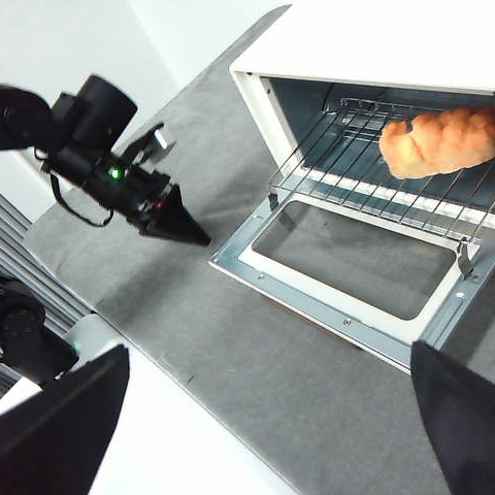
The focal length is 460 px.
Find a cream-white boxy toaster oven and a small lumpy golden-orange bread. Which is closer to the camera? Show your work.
Cream-white boxy toaster oven: pixel (377, 257), depth ≈ 52.5 cm
Small lumpy golden-orange bread: pixel (456, 139), depth ≈ 41.9 cm
Compare the depths: 41.9 < 52.5
Closer to the camera: small lumpy golden-orange bread
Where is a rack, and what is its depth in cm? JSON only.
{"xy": [336, 165], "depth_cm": 60.5}
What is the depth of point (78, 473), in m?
0.097
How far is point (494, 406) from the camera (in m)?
0.086
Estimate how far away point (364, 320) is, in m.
0.442
